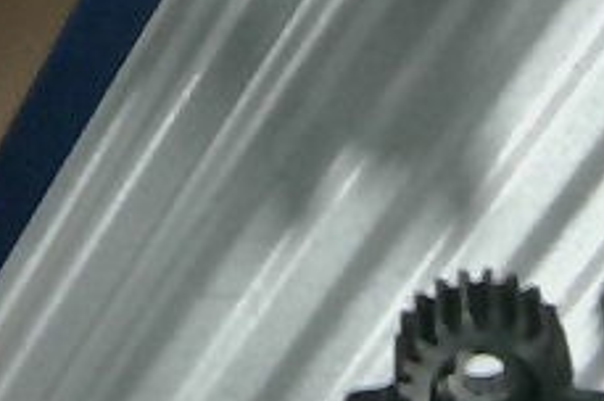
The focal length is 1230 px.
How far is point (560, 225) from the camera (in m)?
0.180
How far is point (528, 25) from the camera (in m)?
0.171
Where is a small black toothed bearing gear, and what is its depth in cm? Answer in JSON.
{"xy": [481, 346], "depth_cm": 15.6}
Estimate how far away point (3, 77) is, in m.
0.174
